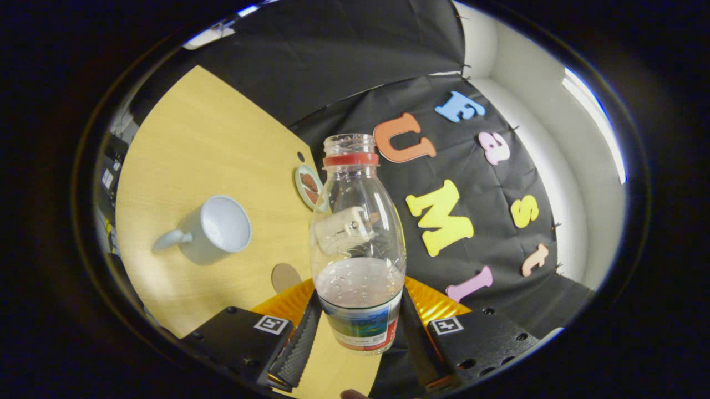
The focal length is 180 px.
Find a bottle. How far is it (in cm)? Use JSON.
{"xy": [358, 252], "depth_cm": 9.1}
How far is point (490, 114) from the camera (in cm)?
90.8
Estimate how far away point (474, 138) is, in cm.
89.3
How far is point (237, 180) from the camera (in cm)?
39.2
